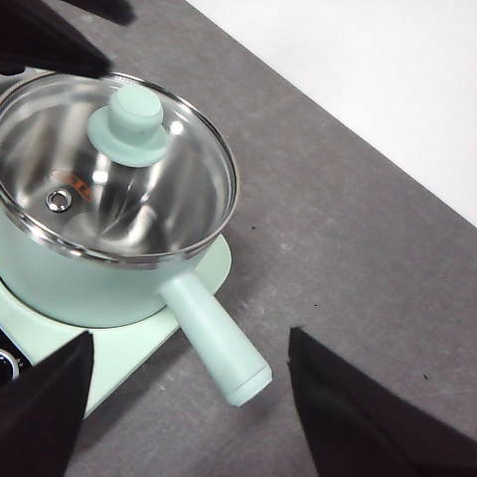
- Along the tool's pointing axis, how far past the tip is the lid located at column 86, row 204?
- Approx. 19.8 centimeters
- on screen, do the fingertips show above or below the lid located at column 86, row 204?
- Below
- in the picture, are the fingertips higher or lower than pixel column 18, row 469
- Higher
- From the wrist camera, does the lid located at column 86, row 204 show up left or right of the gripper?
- Left
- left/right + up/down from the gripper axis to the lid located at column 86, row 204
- 7.3 centimeters left, 2.0 centimeters down
